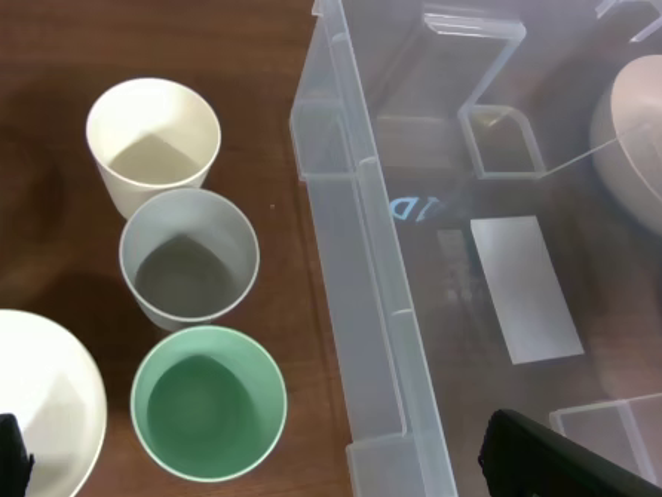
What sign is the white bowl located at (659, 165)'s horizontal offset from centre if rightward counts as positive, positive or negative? Positive
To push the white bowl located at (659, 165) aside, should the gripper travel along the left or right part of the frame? Right
